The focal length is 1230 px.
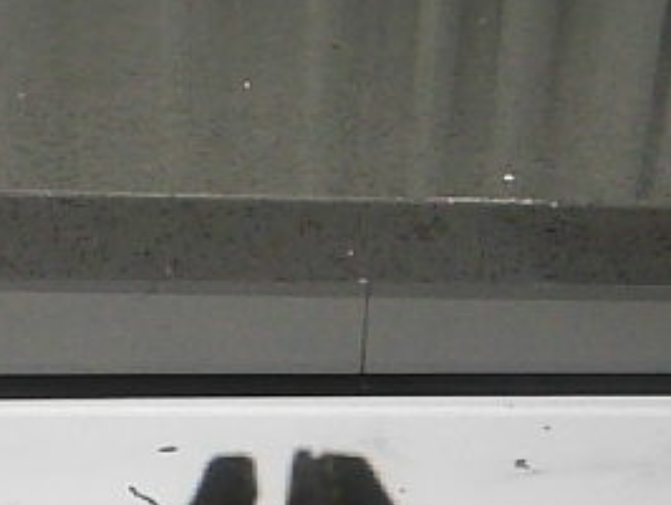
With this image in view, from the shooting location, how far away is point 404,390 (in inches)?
22.46

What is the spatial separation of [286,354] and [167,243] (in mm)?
79

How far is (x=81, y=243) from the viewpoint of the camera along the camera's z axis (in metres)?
0.52

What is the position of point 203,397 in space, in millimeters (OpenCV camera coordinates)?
(-60, 66, 558)

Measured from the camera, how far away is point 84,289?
1.728 ft

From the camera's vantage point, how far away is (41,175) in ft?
1.72

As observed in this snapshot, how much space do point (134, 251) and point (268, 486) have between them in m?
0.12

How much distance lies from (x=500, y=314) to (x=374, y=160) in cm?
9.1

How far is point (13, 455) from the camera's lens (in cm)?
49.3

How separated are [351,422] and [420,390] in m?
0.05

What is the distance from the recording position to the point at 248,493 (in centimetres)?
11.5

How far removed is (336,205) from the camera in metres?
0.52

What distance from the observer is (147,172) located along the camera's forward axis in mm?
537

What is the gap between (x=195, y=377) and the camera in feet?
1.83

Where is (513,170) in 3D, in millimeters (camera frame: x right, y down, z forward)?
(82, -38, 572)

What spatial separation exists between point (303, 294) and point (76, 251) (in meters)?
0.10

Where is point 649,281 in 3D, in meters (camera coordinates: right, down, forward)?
(0.140, 0.013, 0.559)
